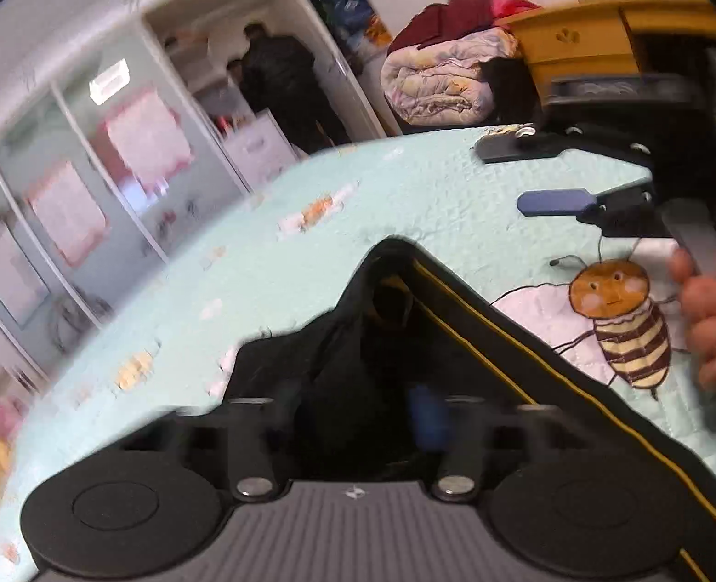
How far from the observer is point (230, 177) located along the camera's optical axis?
1.936 meters

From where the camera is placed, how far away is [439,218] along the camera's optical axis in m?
0.365

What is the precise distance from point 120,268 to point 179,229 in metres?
0.463

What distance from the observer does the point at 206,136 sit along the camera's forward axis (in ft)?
5.864

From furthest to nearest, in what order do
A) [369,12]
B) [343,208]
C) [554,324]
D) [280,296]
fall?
[369,12]
[343,208]
[280,296]
[554,324]

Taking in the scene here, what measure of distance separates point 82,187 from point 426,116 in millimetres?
1961

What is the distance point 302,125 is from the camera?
7.337 ft

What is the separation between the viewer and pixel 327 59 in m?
1.937

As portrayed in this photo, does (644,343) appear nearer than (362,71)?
Yes

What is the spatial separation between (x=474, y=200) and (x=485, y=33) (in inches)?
36.56

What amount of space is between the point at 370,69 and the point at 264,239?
2143 mm

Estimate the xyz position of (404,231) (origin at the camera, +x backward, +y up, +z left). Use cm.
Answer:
(-37.9, 6.8, -5.2)

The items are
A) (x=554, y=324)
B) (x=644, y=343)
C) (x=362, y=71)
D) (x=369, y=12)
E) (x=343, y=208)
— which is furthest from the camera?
(x=362, y=71)

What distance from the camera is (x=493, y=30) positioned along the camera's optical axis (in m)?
0.802

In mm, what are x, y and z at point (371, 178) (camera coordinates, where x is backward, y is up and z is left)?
(-616, 210, -26)

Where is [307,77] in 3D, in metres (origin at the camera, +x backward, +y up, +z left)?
(-2.103, 1.541, 0.356)

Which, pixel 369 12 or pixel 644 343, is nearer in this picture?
pixel 644 343

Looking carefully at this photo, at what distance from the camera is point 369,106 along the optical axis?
2.093 m

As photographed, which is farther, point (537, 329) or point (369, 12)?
point (369, 12)

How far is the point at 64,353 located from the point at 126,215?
1039 millimetres

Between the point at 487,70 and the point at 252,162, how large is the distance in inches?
60.73

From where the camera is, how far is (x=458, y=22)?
937 mm

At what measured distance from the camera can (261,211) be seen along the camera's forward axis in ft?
2.900
